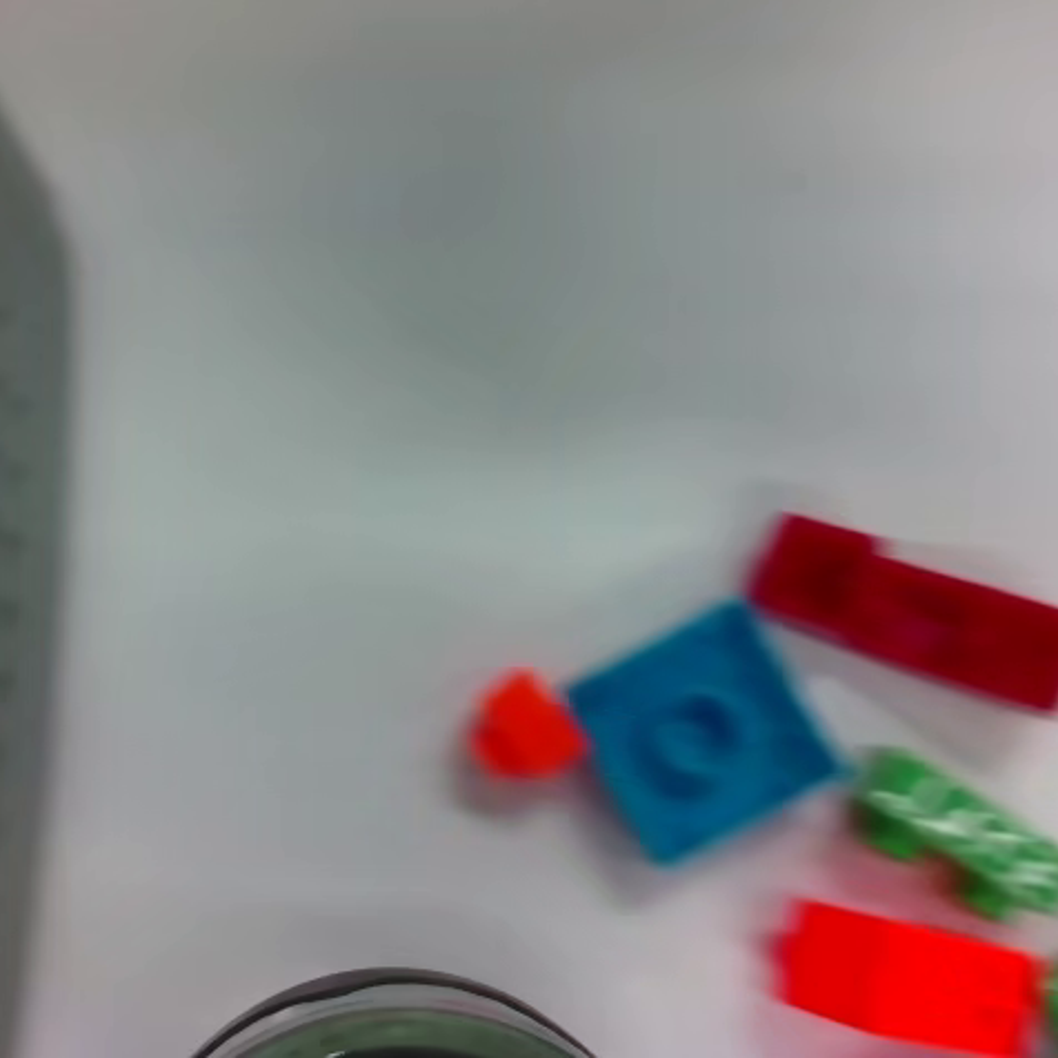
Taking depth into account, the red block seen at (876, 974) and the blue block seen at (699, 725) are 4.2 cm apart.
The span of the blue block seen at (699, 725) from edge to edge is 3.1 cm.
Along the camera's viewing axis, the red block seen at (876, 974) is 19.2 cm out.
